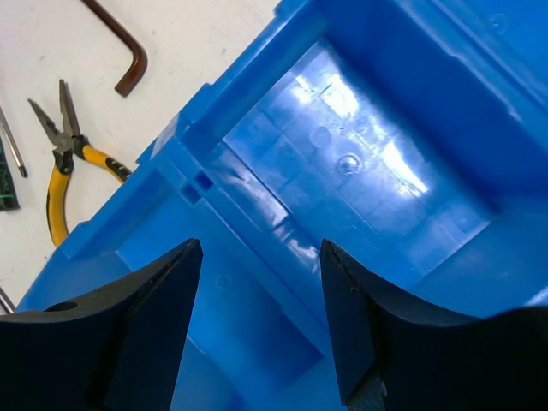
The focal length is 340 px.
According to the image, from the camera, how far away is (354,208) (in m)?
0.283

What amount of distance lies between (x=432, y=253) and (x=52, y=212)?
13.95 inches

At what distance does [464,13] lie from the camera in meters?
0.162

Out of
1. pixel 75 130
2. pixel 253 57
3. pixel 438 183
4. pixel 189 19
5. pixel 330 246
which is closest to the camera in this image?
pixel 330 246

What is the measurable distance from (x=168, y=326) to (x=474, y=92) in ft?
0.596

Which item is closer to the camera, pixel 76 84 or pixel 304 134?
pixel 304 134

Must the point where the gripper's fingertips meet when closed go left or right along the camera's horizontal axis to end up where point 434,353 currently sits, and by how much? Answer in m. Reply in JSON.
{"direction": "right", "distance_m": 0.030}

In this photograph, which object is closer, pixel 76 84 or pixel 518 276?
pixel 518 276

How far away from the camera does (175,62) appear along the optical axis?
0.992ft

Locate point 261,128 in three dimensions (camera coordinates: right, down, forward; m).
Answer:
(-0.011, -0.071, 0.293)

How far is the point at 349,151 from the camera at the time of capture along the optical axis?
0.280 m

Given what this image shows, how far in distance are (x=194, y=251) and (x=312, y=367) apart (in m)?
0.212

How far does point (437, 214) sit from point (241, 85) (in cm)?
18.7

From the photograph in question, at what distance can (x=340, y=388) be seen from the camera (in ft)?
0.359

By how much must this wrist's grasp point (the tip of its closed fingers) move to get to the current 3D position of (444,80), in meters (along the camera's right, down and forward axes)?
(0.101, -0.089, 0.035)

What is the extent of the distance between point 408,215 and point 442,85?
0.115 metres

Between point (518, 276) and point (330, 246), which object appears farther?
point (518, 276)

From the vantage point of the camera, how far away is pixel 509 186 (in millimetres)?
216

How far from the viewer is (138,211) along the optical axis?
299 mm

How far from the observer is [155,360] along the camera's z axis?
0.095 m

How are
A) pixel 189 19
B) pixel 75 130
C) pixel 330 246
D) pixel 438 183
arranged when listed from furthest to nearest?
pixel 75 130, pixel 189 19, pixel 438 183, pixel 330 246

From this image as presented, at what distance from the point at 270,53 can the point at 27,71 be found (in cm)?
25.8

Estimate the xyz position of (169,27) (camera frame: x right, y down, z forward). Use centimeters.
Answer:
(-9.4, -16.5, 30.1)

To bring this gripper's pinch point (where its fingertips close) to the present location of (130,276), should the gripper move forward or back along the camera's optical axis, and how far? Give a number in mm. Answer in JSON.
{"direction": "back", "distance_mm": 49}

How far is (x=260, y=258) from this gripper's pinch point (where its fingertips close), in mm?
42

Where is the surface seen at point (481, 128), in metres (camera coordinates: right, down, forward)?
(0.118, -0.047, 0.189)

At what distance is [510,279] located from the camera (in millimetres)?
188
